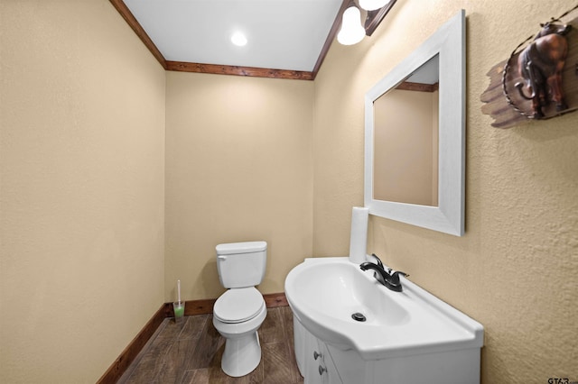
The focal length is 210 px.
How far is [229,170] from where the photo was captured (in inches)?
87.7

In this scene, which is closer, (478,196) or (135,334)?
(478,196)

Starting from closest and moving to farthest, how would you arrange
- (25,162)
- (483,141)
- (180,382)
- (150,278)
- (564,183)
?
(564,183) → (483,141) → (25,162) → (180,382) → (150,278)

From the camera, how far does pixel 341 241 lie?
1575 millimetres

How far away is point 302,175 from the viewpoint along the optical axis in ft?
7.70

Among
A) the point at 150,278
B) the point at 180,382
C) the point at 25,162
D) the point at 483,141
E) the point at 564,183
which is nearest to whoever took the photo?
the point at 564,183

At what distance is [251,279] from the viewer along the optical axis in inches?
77.0

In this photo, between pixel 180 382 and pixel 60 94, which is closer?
pixel 60 94

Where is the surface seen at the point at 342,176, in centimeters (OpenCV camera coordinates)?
(41, -12, 159)

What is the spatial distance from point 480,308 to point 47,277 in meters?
1.74

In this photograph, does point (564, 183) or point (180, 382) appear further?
point (180, 382)

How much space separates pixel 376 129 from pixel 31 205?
1671mm

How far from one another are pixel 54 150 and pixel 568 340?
1.89 m

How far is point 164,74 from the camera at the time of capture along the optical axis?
7.04 ft

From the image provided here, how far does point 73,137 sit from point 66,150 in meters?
0.09

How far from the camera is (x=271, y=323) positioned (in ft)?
6.61

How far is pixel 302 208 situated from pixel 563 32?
2.03 meters

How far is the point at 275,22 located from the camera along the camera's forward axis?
163 cm

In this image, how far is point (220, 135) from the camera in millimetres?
2207

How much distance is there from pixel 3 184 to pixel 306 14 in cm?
194

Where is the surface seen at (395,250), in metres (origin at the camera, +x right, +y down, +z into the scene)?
(0.51, 0.28, 1.01)

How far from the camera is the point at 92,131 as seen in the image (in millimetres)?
1240

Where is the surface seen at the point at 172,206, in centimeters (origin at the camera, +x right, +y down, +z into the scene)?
(-120, 15, 215)
